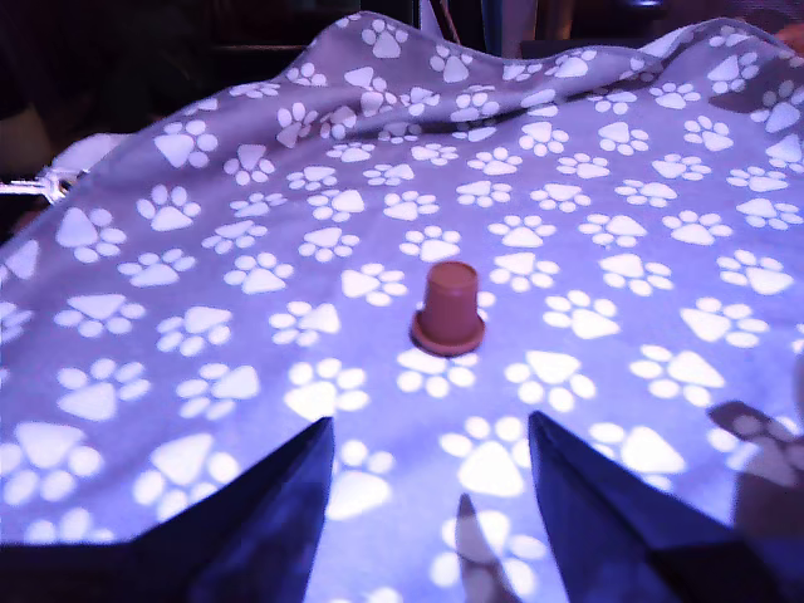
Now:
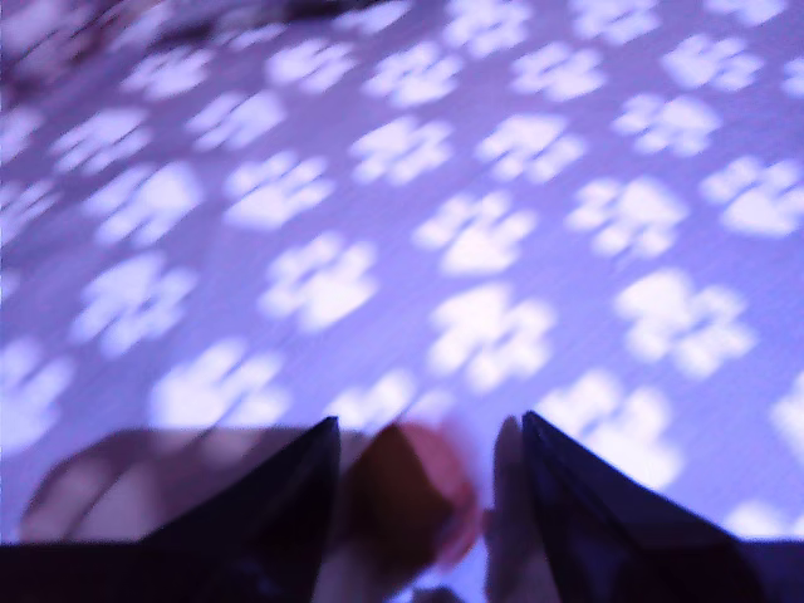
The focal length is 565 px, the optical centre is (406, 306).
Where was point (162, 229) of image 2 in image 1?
[347, 216]
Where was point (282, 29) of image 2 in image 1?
[417, 137]
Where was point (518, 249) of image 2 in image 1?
[548, 238]
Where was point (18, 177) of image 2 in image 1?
[268, 188]
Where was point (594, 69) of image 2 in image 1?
[605, 166]
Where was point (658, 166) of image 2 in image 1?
[638, 210]
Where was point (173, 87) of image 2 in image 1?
[354, 158]
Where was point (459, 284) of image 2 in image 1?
[511, 249]
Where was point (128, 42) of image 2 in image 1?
[333, 133]
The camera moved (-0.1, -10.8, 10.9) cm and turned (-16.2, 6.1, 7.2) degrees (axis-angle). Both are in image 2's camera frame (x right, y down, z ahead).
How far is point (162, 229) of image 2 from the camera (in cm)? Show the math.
Match in image 1: (347, 216)
Lens distortion: small
Without the rotation = (347, 216) rotated by (16.2, -6.1, -7.2) degrees = (254, 50)
Disparity in y = 50 - 229 = -179 px
Pixels from centre = 50 - 306 = -256 px
Depth = (focal length * move down - pixels from centre * move ahead) / disparity = (565 * (-10.8) - (-256) * 10.9) / (-179) = (-6102 - (-2790.4)) / (-179) = -3311.6 / (-179) = 18.5 cm
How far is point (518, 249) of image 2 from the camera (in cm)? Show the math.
Match in image 1: (548, 238)
Lens distortion: small
Without the rotation = (548, 238) rotated by (16.2, -6.1, -7.2) degrees = (474, 54)
Disparity in y = 54 - 249 = -195 px
Pixels from centre = 54 - 306 = -252 px
Depth = (focal length * move down - pixels from centre * move ahead) / disparity = (565 * (-10.8) - (-252) * 10.9) / (-195) = (-6102 - (-2746.8)) / (-195) = -3355.2 / (-195) = 17.2 cm
